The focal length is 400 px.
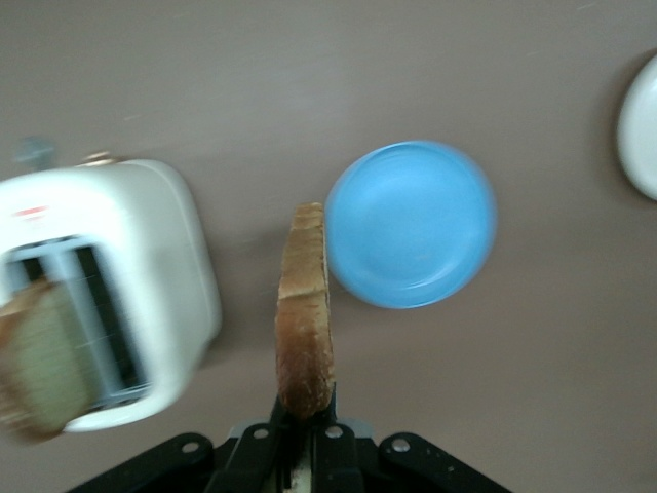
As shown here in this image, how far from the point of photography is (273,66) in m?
0.438

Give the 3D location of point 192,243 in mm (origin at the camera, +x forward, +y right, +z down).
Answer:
(440, -154, -8)

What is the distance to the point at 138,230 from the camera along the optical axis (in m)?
0.319

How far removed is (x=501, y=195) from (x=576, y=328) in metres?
0.223

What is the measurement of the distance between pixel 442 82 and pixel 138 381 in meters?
0.444

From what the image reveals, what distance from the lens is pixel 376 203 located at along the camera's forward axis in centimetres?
47.6

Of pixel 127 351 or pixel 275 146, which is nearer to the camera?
pixel 127 351

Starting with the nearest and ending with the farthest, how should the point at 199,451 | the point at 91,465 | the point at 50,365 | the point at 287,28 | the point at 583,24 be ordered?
the point at 199,451 → the point at 50,365 → the point at 287,28 → the point at 583,24 → the point at 91,465

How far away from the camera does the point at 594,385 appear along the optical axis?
1.874ft

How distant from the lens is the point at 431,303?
520 millimetres

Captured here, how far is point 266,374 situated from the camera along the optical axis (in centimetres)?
52.1

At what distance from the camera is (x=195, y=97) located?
438 mm

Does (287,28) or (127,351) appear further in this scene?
(287,28)

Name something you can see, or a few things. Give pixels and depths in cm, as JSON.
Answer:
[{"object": "tan bread slice", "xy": [305, 317], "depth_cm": 12.6}]

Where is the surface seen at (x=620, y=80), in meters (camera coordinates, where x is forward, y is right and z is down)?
(0.477, 0.349, -0.206)

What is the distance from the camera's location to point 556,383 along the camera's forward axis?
0.565 meters

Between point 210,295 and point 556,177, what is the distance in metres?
0.453

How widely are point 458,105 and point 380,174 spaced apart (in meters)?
0.123
